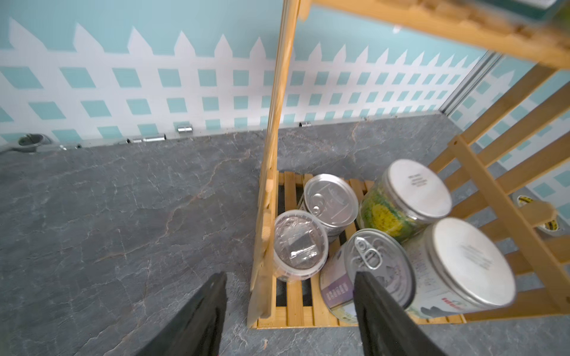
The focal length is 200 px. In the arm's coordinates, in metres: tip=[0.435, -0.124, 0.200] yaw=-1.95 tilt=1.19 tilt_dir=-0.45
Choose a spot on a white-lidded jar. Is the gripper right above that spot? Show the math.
White-lidded jar: at (462, 270)
Where the gripper would land: (260, 327)
Gap right in the image ~ 0.187 m
Gap up in the image ~ 0.036 m
Image right, in the arm's axes = (cos(yaw), sin(yaw)) = (cos(-1.95), sin(-1.95)) = (-0.370, -0.929)
Image up, in the arm's axes = (-sin(yaw), cos(yaw)) = (0.929, -0.370)
Move = gap right * image right + gap up * image up = 0.187 * (-0.370, -0.929) + 0.036 * (0.929, -0.370) = (-0.036, -0.187) m
Target = tip + move = (0.435, -0.124) + (-0.036, -0.187) = (0.399, -0.311) m
Length of the move = sqrt((-0.036)**2 + (-0.187)**2) = 0.190 m
Lined up (within 0.02 m)? 0.190 >= 0.02, so no
